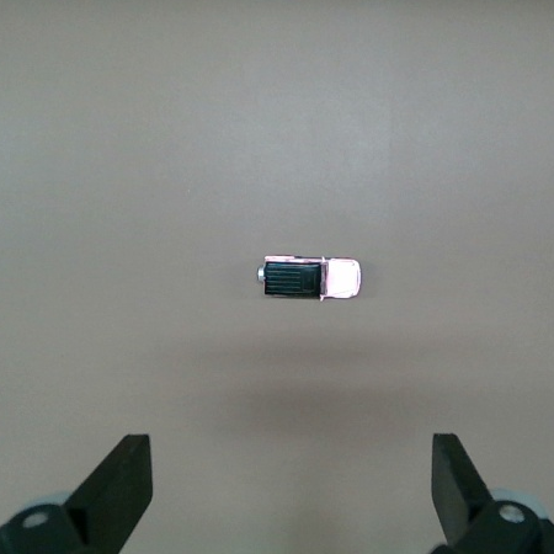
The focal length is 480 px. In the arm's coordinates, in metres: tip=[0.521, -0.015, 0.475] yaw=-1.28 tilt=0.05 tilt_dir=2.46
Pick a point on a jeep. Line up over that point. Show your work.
Jeep: at (310, 278)
Going straight down, the gripper lands at: (330, 272)
Offset right in the picture ~ -0.024 m
Offset up in the picture ~ -0.006 m
Picture right, in the arm's axes = (cos(yaw), sin(yaw)) = (cos(-1.28), sin(-1.28)) = (0.287, -0.958)
Picture up, in the arm's axes = (-sin(yaw), cos(yaw)) = (0.958, 0.287)
Move = offset right * picture right + offset up * picture up = -0.024 * (0.287, -0.958) + (-0.006) * (0.958, 0.287) = (-0.013, 0.021) m
Target = tip + move = (0.521, -0.015) + (-0.013, 0.021) = (0.508, 0.006) m
Length of the move = sqrt((-0.013)**2 + 0.021**2) = 0.025 m
Lined up before the move (within 0.02 m)? 0.025 >= 0.02, so no
